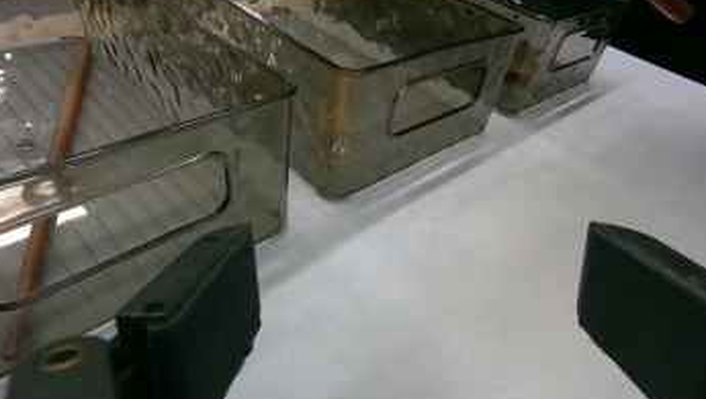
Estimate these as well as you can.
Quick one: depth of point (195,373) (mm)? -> 70
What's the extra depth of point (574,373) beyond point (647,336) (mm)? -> 107
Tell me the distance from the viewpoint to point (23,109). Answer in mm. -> 272
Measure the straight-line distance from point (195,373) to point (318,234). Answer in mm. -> 157
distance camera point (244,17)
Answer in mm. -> 236
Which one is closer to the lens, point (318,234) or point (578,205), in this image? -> point (318,234)
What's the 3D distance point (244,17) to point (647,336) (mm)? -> 228
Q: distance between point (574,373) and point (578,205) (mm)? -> 125
